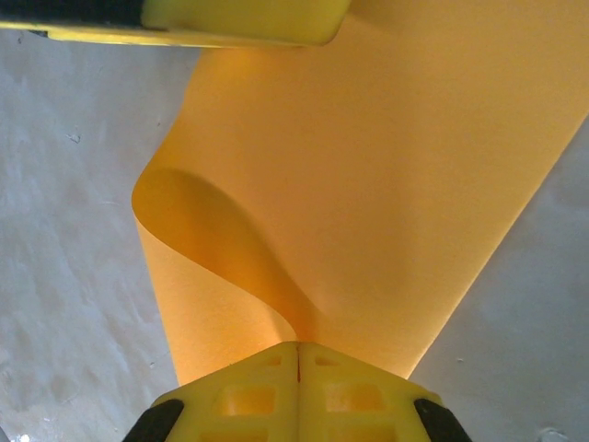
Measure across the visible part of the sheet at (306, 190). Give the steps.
True size ≈ 11.7 cm
Edge pixels: (132, 195), (539, 184)
Apparent size = √((539 - 132)² + (195 - 184)²) = 407 px
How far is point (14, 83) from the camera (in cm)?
16.3
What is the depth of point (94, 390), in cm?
15.5
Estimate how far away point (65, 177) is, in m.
0.15
